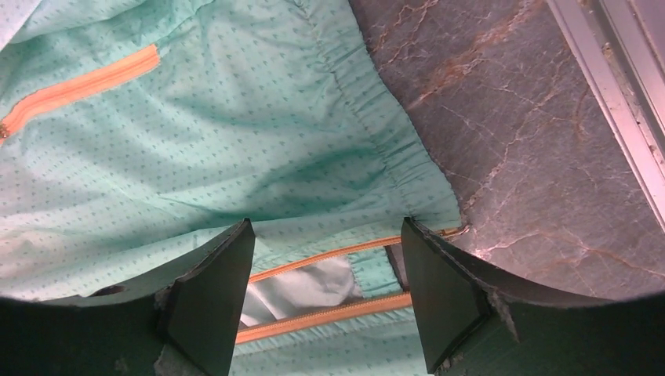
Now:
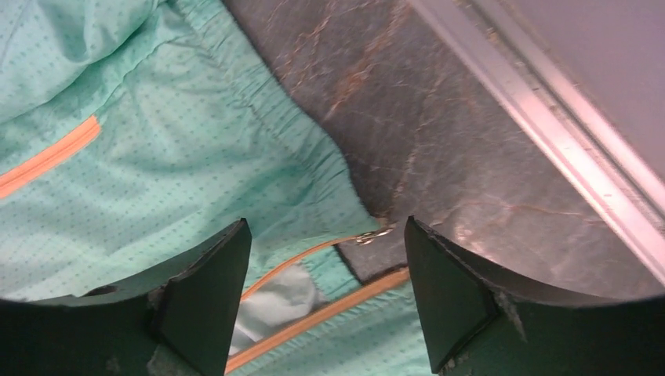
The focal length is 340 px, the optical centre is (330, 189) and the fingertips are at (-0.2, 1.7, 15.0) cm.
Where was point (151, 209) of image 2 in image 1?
[200, 160]
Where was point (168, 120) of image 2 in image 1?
[238, 68]
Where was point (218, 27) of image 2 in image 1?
out of view
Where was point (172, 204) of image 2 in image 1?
[226, 160]
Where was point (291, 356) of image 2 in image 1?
[314, 344]
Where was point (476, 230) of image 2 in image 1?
[542, 264]
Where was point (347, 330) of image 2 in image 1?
[379, 333]
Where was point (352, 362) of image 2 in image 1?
[381, 368]
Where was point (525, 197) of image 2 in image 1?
[609, 243]
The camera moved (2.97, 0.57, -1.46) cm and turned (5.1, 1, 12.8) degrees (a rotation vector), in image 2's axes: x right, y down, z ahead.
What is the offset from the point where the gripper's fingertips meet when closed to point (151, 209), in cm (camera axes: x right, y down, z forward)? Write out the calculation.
Same point in image 1: (200, 160)
Lens distortion: small
With the camera's turn undone = (200, 160) rotated by (-5.1, -1, -12.8) degrees = (193, 220)
Shift in x = 193 - 151 = 42 px
Pixels from centre = 193 - 330 = -137 px
Depth = (focal length * move right - pixels from centre * move ahead) / shift = (340 * 2.97 - (-137) * (-1.46)) / 42 = (1009.8 - 200.02) / 42 = 809.78 / 42 = 19.3 cm
Right of the camera = (x - centre x) * depth / focal length = (151 - 330) * 19.3 / 340 = -10.2 cm
Down from the camera = (y - centre y) * depth / focal length = (209 - 189) * 19.3 / 340 = 1.1 cm
Offset = (right, down, depth) - fingertips = (-10.2, 1.1, 19.3) - (-0.2, 1.7, 15.0) = (-10.0, -0.6, 4.3) cm
Would the fingertips close on that exact spot? no
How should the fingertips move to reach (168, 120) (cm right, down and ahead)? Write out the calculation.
Same point in image 1: (238, 68)
Lens distortion: small
With the camera's turn undone = (238, 68) rotated by (-5.1, -1, -12.8) degrees = (213, 124)
Shift in x = 213 - 168 = 45 px
Pixels from centre = 213 - 330 = -117 px
Depth = (focal length * move right - pixels from centre * move ahead) / shift = (340 * 2.97 - (-117) * (-1.46)) / 45 = (1009.8 - 170.82) / 45 = 838.98 / 45 = 18.6 cm
Right of the camera = (x - centre x) * depth / focal length = (168 - 330) * 18.6 / 340 = -8.9 cm
Down from the camera = (y - centre y) * depth / focal length = (120 - 189) * 18.6 / 340 = -3.8 cm
Offset = (right, down, depth) - fingertips = (-8.9, -3.8, 18.6) - (-0.2, 1.7, 15.0) = (-8.7, -5.5, 3.6) cm
Would the fingertips close on that exact spot? no
